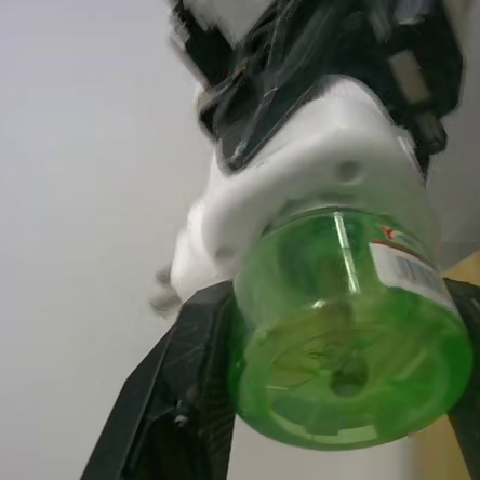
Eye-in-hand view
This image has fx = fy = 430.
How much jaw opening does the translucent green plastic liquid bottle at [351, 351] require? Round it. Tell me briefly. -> 4 cm wide.
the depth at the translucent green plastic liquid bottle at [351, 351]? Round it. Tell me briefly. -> I'd say 7 cm.
